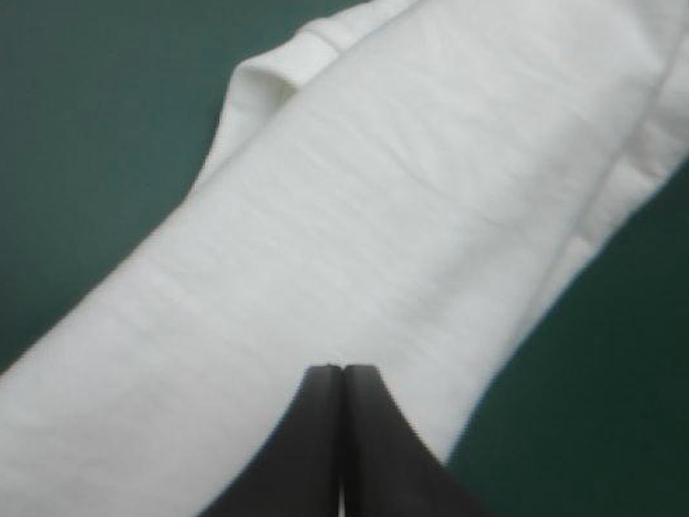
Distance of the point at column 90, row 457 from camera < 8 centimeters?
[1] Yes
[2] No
[2] No
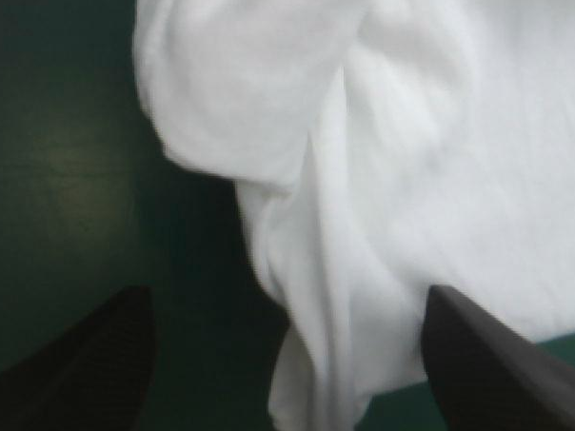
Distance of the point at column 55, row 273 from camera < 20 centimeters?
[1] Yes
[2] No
[1] Yes
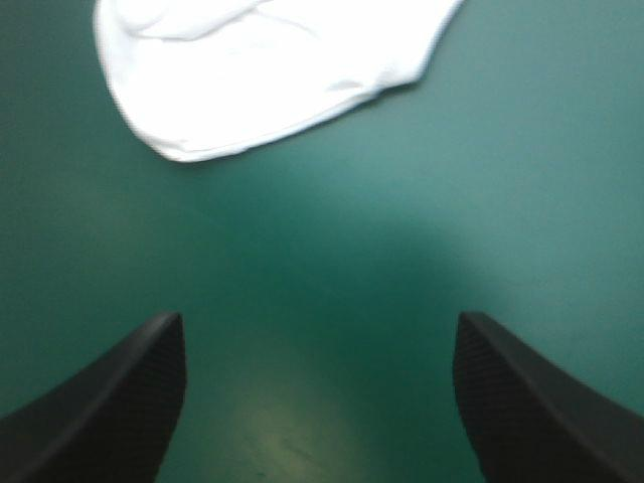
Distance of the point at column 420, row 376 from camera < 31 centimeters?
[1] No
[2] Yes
[2] Yes
